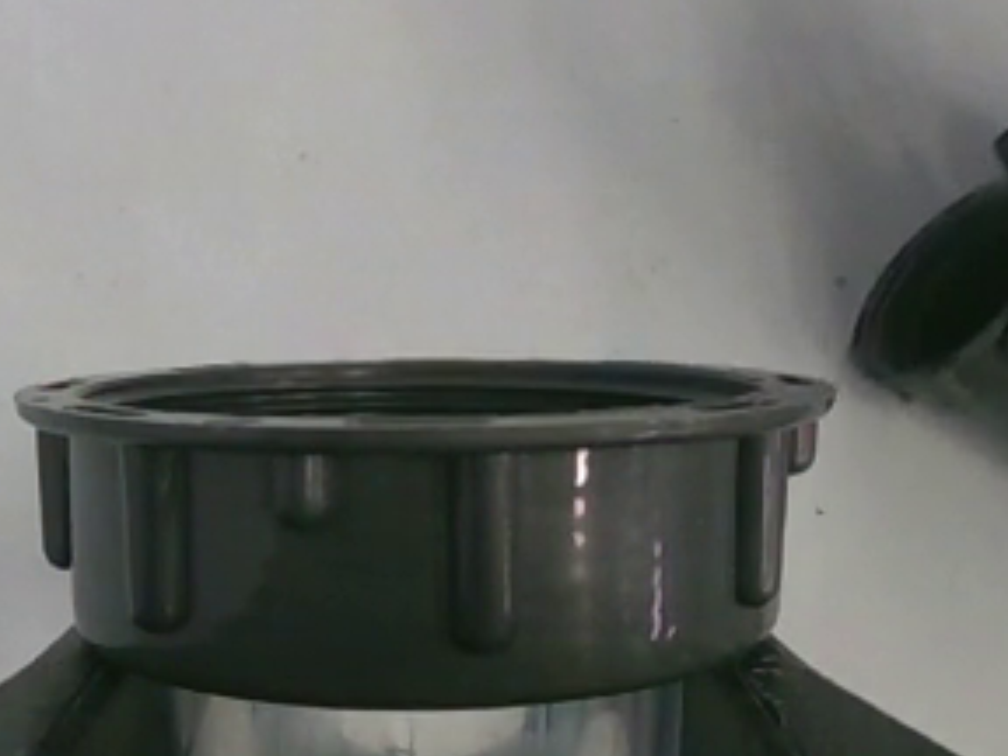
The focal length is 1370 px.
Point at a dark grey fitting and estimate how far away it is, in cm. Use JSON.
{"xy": [400, 530], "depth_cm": 9.7}
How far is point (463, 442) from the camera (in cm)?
9.7
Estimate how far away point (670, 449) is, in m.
0.104
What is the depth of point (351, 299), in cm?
34.4
